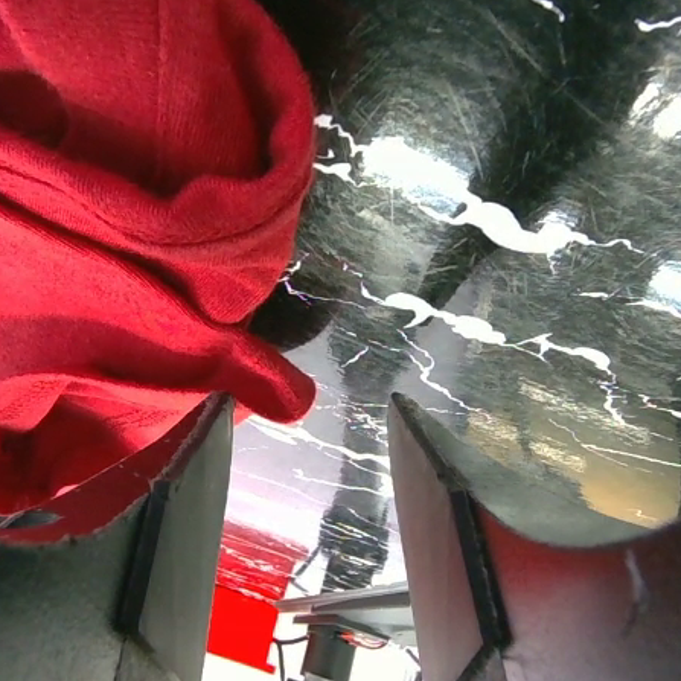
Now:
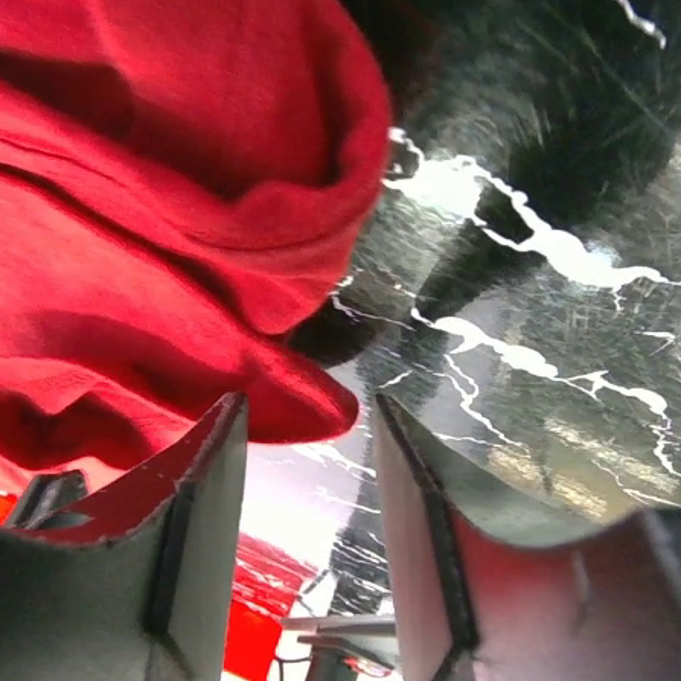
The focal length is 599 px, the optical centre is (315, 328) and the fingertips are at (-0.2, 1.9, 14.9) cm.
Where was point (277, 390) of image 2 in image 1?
[240, 376]
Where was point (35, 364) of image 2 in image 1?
[8, 384]
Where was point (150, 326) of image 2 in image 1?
[109, 324]
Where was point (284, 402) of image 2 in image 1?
[247, 387]
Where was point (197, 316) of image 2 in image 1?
[155, 310]
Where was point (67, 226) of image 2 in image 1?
[13, 232]
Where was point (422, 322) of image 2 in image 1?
[373, 300]
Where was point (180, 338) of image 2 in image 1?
[141, 333]
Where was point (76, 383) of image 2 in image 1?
[47, 390]
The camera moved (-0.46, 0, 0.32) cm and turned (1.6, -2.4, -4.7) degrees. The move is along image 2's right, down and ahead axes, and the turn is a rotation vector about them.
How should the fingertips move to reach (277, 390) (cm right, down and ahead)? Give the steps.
Match in image 1: (240, 376)
Lens distortion: small
Without the rotation = (240, 376) rotated by (-1.6, 2.4, 4.7) degrees = (261, 387)
Parallax in x = 261 - 277 = -16 px
Pixels from centre = 261 - 315 = -54 px
Depth = (focal length * move right - pixels from centre * move ahead) / parallax = (599 * (-0.46) - (-54) * 0.32) / (-16) = (-275.54 - (-17.28)) / (-16) = -258.26 / (-16) = 16.1 cm
Right of the camera = (x - centre x) * depth / focal length = (277 - 315) * 16.1 / 599 = -1.0 cm
Down from the camera = (y - centre y) * depth / focal length = (390 - 328) * 16.1 / 599 = 1.7 cm
Offset = (right, down, depth) - fingertips = (-1.0, 1.7, 16.1) - (-0.2, 1.9, 14.9) = (-0.8, -0.2, 1.2) cm
Between the fingers? maybe
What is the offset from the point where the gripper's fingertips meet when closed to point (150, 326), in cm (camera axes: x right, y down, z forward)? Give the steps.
Match in image 1: (109, 324)
Lens distortion: small
Without the rotation = (109, 324) rotated by (-1.6, 2.4, 4.7) degrees = (137, 325)
Parallax in x = 137 - 150 = -13 px
Pixels from centre = 137 - 315 = -178 px
Depth = (focal length * move right - pixels from centre * move ahead) / parallax = (599 * (-0.46) - (-178) * 0.32) / (-13) = (-275.54 - (-56.96)) / (-13) = -218.58 / (-13) = 16.8 cm
Right of the camera = (x - centre x) * depth / focal length = (150 - 315) * 16.8 / 599 = -4.6 cm
Down from the camera = (y - centre y) * depth / focal length = (326 - 328) * 16.8 / 599 = -0.1 cm
Offset = (right, down, depth) - fingertips = (-4.6, -0.1, 16.8) - (-0.2, 1.9, 14.9) = (-4.4, -2.0, 1.9) cm
Between the fingers? no
